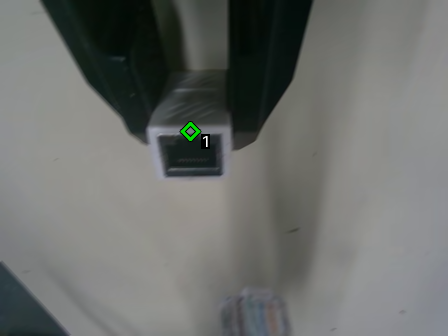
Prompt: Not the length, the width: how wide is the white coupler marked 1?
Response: 2.1 centimetres

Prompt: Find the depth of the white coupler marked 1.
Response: 6.8 centimetres

